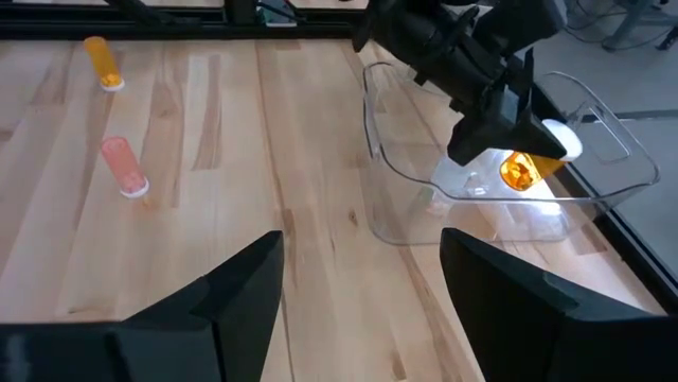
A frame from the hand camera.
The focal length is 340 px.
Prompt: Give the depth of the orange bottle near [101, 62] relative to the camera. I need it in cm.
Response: 42.9 cm

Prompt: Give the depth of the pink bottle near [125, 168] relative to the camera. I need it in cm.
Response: 32.1 cm

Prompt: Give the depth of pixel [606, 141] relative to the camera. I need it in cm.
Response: 34.9 cm

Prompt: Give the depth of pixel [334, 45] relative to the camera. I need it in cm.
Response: 58.4 cm

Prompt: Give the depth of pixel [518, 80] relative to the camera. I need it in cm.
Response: 30.8 cm

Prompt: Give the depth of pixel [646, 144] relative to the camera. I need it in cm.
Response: 192.1 cm

